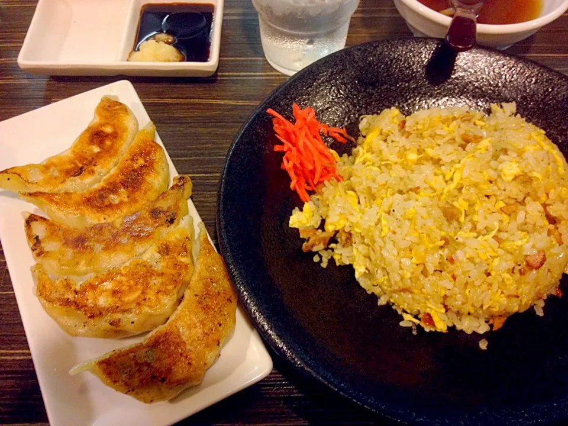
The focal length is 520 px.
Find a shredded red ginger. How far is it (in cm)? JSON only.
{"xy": [306, 149], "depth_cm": 31.2}
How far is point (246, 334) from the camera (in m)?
0.284
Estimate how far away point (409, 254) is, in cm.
28.3
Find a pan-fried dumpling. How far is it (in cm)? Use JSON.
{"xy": [176, 339], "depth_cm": 27.3}
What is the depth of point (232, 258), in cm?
26.8
